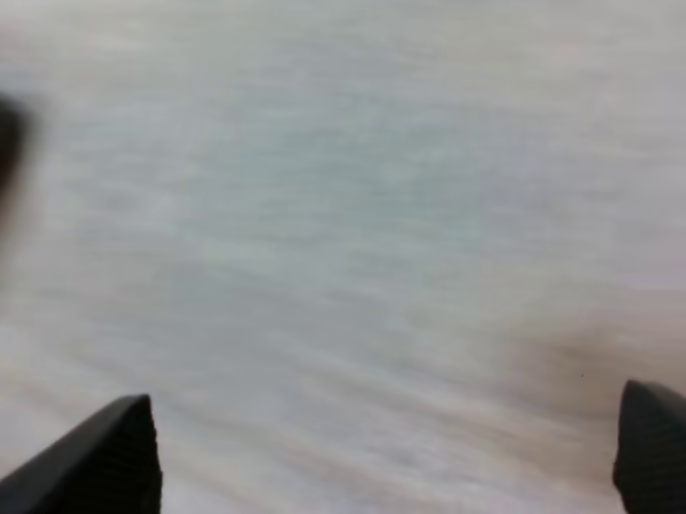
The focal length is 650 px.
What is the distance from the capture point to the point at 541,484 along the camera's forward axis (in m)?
0.269

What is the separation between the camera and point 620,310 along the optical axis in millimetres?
269

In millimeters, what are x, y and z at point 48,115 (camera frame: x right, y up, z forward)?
(-202, 102, 441)

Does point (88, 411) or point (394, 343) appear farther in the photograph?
point (88, 411)

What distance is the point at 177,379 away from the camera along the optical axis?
350 mm

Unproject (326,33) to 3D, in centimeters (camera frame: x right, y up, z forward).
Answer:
(-1.3, 12.8, 35.9)

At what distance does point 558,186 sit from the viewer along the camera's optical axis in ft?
0.948

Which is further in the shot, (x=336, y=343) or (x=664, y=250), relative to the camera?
(x=336, y=343)

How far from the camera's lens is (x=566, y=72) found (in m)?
0.298

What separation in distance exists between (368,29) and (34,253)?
0.815 feet

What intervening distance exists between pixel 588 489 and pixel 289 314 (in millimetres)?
157

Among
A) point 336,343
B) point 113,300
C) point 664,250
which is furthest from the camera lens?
point 113,300

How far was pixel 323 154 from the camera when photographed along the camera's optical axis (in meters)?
0.343

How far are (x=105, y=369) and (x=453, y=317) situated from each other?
0.664ft

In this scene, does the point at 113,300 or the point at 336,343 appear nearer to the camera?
the point at 336,343

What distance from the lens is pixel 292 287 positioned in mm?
333

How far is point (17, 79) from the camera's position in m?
0.465

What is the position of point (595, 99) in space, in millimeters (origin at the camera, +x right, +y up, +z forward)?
(108, 74, 290)

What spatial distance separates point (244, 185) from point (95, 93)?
144 mm

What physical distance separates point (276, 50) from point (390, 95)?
3.20 inches

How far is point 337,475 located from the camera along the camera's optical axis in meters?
0.303

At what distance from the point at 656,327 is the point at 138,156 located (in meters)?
0.299

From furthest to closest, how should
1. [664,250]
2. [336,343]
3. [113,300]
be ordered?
[113,300], [336,343], [664,250]
